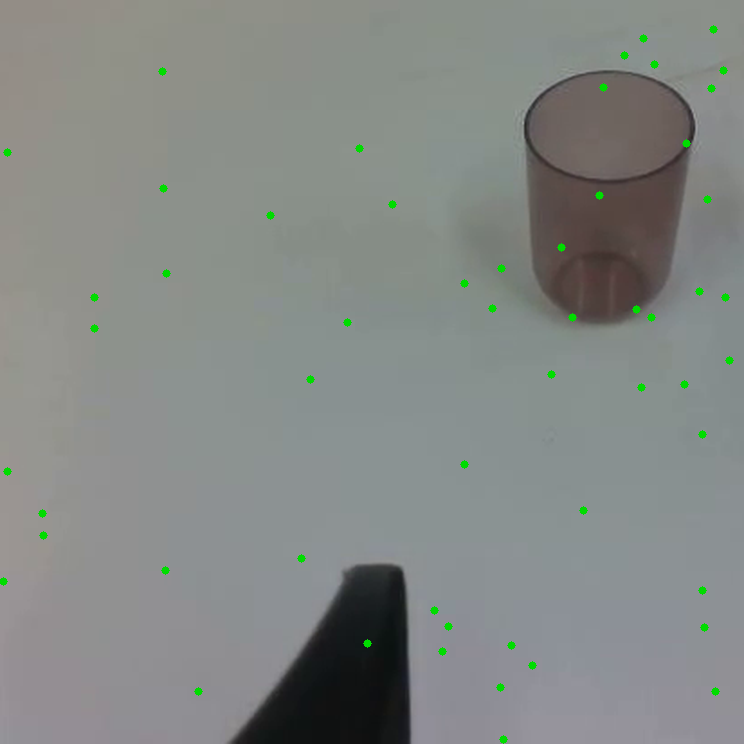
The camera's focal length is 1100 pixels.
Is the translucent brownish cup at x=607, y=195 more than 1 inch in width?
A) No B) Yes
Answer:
B
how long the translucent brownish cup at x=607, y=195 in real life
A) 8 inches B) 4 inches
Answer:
B
